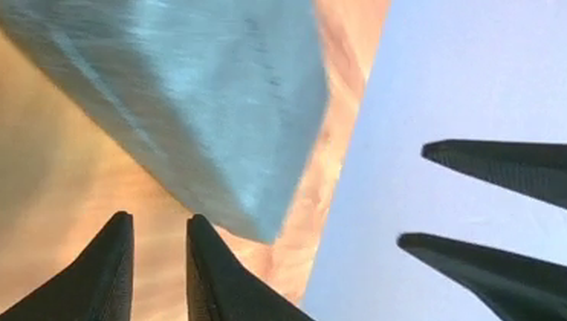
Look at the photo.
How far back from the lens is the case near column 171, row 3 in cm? 11.4 centimetres.
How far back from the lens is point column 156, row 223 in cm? 21.5 centimetres.
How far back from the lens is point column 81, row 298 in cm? 9.1 centimetres.
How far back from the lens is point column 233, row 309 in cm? 9.2 centimetres.
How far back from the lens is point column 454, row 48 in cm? 60.0 centimetres.
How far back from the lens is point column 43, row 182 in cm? 14.5 centimetres.
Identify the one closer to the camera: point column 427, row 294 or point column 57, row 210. Point column 57, row 210.
